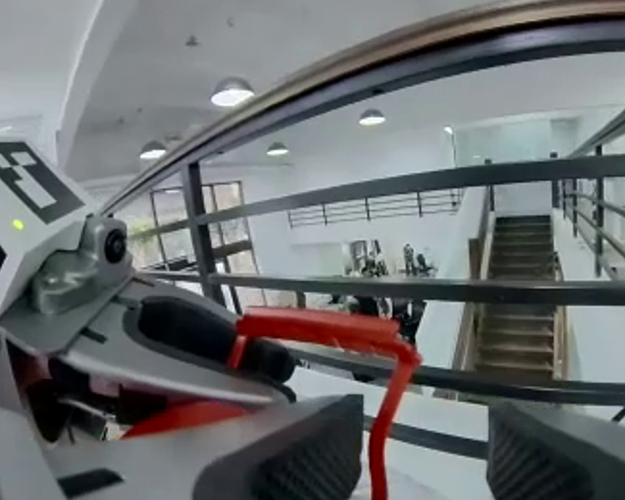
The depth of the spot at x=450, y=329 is 3.27m.
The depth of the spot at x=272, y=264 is 9.30m.
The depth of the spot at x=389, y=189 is 0.46m.
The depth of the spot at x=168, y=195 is 7.80m.
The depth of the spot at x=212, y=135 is 0.75m.
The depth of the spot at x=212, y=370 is 0.13m.
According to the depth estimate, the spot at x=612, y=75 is 2.92m from the camera.
